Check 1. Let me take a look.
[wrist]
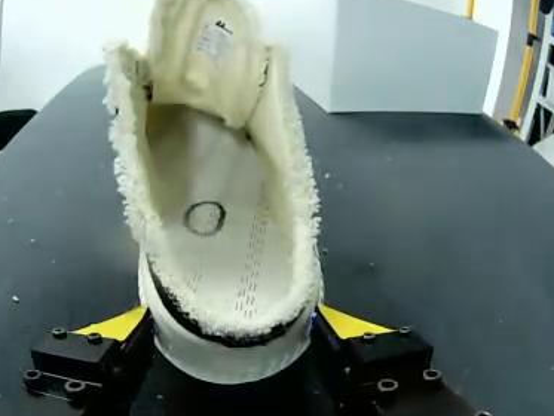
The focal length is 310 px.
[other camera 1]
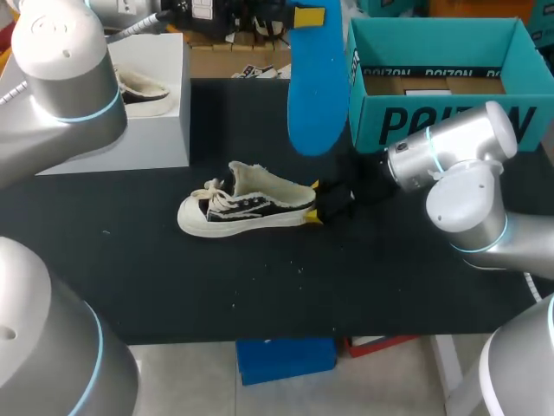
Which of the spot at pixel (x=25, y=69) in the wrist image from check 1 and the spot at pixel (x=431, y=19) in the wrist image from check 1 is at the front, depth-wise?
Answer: The spot at pixel (x=431, y=19) in the wrist image from check 1.
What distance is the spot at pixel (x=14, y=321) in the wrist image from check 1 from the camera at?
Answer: Roughly 111 millimeters.
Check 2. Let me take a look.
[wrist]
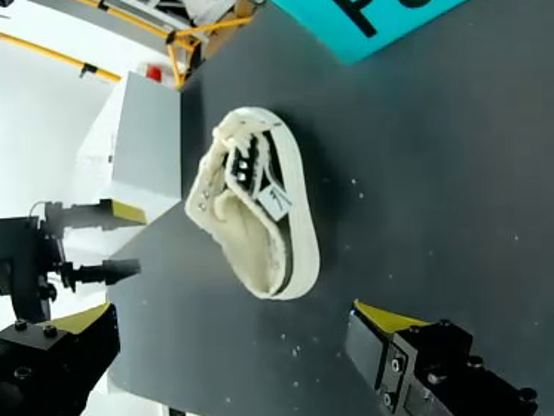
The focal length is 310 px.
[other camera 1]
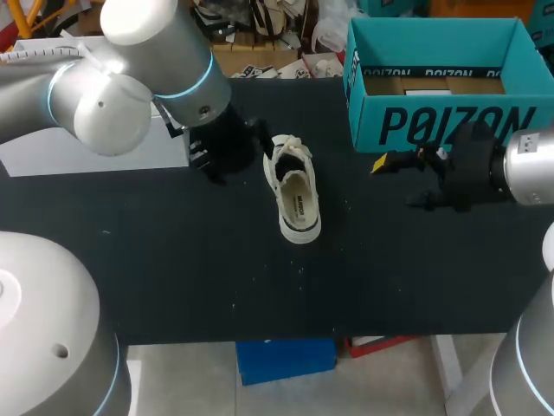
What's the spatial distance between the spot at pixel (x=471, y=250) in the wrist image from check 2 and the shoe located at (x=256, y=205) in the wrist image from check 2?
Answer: Roughly 202 millimeters.
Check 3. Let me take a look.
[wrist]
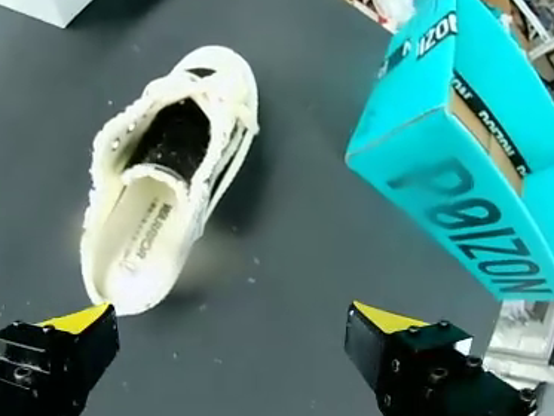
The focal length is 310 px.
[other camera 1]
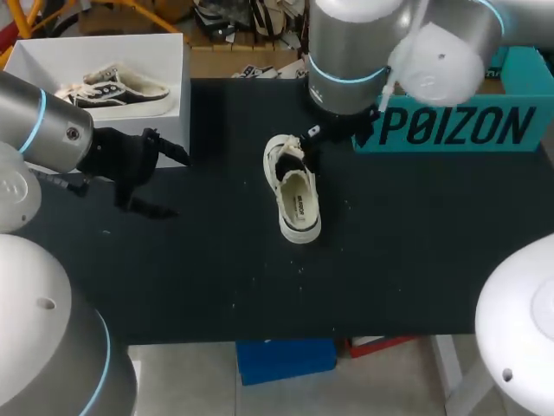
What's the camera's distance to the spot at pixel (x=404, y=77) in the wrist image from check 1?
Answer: Roughly 334 millimeters.
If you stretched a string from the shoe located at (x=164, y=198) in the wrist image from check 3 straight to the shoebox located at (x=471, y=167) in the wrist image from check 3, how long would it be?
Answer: Roughly 269 millimeters.
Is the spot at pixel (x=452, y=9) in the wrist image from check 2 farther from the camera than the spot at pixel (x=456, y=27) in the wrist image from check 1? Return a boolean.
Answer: False
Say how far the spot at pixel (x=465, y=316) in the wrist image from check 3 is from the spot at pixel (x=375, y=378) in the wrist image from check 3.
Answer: Roughly 412 millimeters.
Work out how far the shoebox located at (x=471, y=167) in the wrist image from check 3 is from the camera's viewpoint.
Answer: Roughly 236 millimeters.
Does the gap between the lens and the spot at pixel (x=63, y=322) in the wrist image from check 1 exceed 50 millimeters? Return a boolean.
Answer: True
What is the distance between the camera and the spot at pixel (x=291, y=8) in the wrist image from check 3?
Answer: Roughly 369 millimeters.
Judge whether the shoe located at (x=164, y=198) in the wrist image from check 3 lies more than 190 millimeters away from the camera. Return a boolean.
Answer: True
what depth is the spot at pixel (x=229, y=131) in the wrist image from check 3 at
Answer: Roughly 229 millimeters.
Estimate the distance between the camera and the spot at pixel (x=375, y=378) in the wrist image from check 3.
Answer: Roughly 88 millimeters.
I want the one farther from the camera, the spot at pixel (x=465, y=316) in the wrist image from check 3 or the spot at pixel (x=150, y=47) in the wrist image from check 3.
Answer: The spot at pixel (x=465, y=316) in the wrist image from check 3.
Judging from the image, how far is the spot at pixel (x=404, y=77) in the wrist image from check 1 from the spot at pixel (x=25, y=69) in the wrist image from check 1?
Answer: Roughly 1528 millimeters.
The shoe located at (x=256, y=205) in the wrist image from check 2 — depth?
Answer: Roughly 298 millimeters.
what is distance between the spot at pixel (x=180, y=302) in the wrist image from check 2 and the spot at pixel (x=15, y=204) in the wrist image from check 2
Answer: Roughly 1415 millimeters.
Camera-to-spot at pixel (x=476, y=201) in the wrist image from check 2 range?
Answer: Roughly 231 millimeters.
